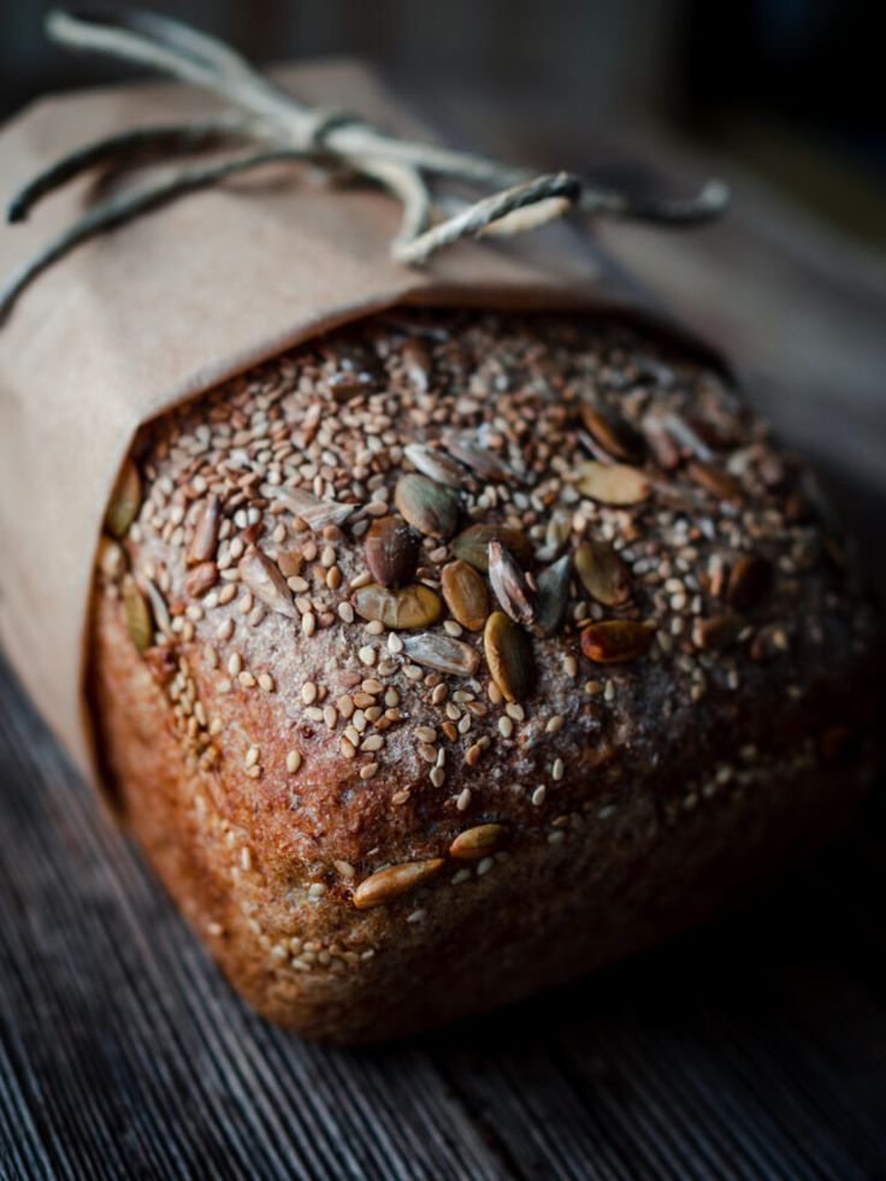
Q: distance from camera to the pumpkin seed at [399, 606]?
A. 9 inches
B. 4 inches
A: A
